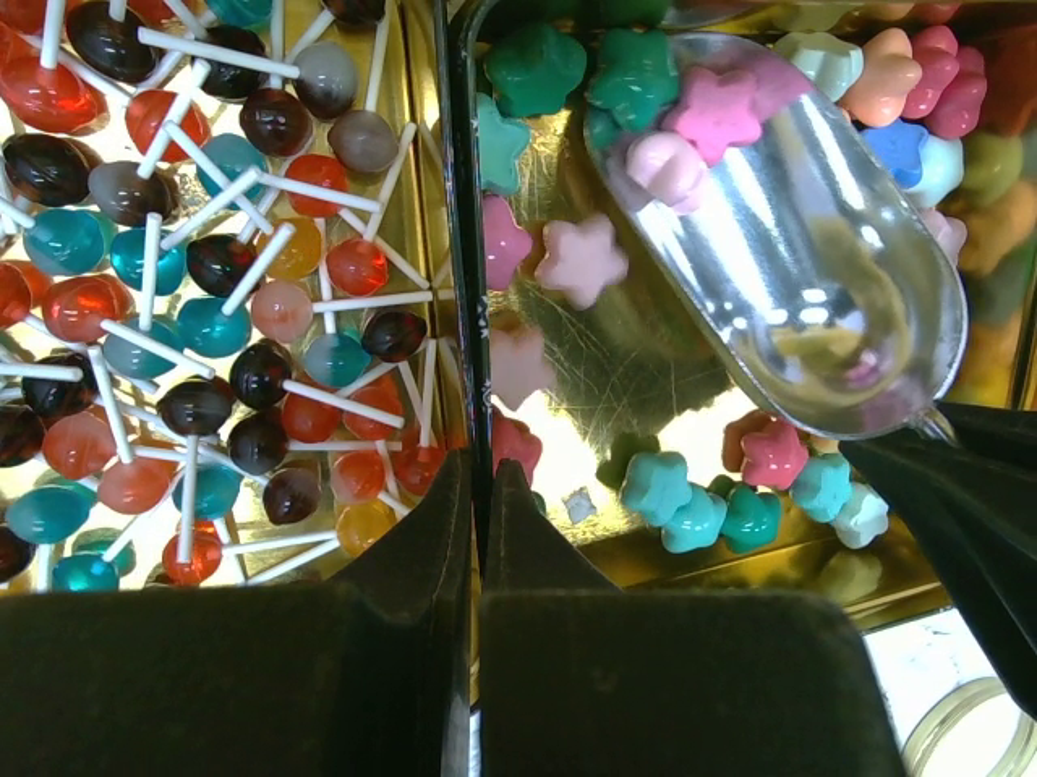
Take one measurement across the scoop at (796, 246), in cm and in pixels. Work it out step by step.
Actual size ~ 5.9 cm
Edges: (693, 317), (893, 181)
Size in the image = sqrt((893 - 693)**2 + (317 - 181)**2) = 242 px
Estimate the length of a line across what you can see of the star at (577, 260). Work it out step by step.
Actual size ~ 2.5 cm
Edges: (537, 279), (615, 244)
Size in the image = sqrt((615 - 537)**2 + (279 - 244)**2) = 85 px
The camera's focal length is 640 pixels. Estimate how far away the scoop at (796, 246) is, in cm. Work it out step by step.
Depth = focal length * actual size / size in the image = 640 * 5.9 / 242 = 15.6 cm
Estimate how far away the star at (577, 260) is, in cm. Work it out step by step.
Depth = focal length * actual size / size in the image = 640 * 2.5 / 85 = 18.8 cm
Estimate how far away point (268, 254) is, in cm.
15.6
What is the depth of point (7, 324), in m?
0.148
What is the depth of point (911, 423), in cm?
15.9
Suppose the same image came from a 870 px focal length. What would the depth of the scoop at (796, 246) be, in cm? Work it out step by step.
Depth = focal length * actual size / size in the image = 870 * 5.9 / 242 = 21.2 cm
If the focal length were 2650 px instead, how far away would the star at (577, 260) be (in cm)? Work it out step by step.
Depth = focal length * actual size / size in the image = 2650 * 2.5 / 85 = 77.9 cm
